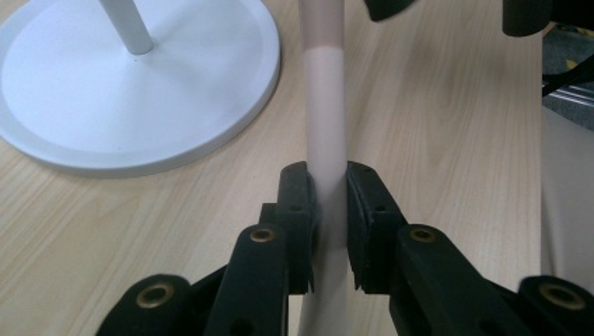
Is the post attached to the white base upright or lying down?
Upright

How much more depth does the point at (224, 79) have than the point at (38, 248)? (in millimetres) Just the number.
50

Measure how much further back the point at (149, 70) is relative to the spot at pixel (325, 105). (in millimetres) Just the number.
133

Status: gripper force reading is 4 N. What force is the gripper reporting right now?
The gripper is reporting a force of 4 N.

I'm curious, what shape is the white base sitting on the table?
The white base is round and flat, like a disc.

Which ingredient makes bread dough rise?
Yeast

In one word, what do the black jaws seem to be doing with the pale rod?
Grasping

